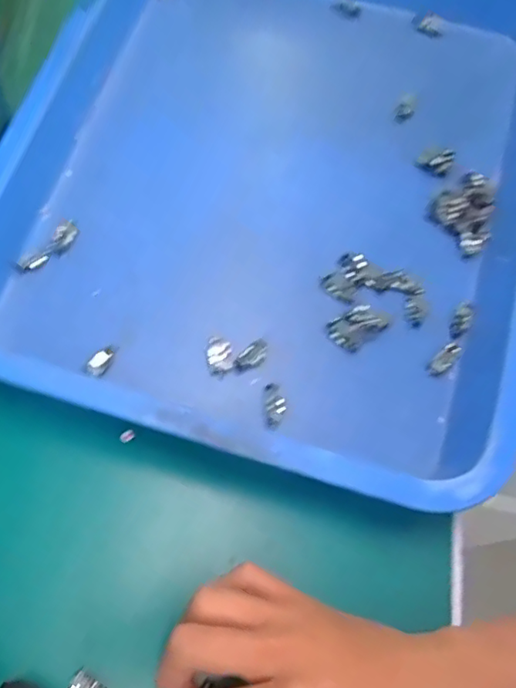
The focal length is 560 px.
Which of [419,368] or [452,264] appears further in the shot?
[452,264]

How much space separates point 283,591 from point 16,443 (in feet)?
0.607

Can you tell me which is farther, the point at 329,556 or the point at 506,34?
the point at 506,34

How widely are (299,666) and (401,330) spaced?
225 millimetres

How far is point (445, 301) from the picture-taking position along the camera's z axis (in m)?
0.397

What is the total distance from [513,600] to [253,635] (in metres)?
1.071

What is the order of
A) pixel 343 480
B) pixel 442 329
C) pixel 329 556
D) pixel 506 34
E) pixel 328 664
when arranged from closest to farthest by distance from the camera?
pixel 328 664, pixel 343 480, pixel 329 556, pixel 442 329, pixel 506 34

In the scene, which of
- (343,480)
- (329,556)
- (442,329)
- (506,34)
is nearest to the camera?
(343,480)

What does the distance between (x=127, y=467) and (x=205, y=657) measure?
5.91 inches

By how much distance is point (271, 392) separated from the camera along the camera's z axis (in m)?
0.344

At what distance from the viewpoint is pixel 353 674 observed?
226 mm

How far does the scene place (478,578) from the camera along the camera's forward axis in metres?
1.123

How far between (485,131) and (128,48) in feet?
0.942

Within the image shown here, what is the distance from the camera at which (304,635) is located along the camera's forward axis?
234 millimetres

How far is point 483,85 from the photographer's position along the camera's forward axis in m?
0.539

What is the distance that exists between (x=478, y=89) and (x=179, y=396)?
36.5 centimetres

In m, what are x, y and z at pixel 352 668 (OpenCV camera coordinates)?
(0.043, 0.144, 0.228)

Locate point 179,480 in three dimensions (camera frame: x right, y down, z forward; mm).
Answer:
(-51, 92, 354)

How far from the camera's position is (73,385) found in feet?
0.976

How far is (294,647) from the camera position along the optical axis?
226 millimetres

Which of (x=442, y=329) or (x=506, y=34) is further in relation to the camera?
(x=506, y=34)

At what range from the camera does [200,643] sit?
8.96 inches

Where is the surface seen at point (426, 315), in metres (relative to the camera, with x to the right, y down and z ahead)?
(0.102, -0.010, 0.388)
